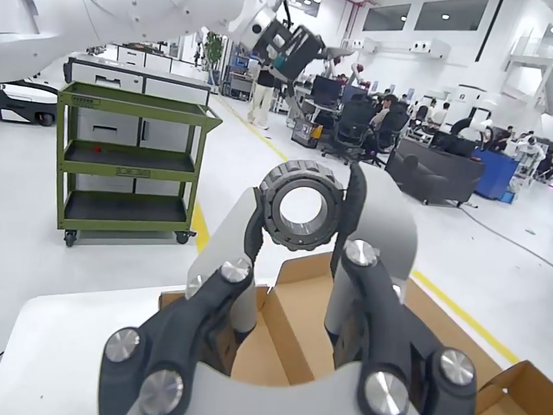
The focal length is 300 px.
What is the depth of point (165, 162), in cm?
164.5
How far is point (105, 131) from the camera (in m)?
1.663
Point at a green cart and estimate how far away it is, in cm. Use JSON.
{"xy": [145, 188], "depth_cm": 188.4}
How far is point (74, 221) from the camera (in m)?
1.499
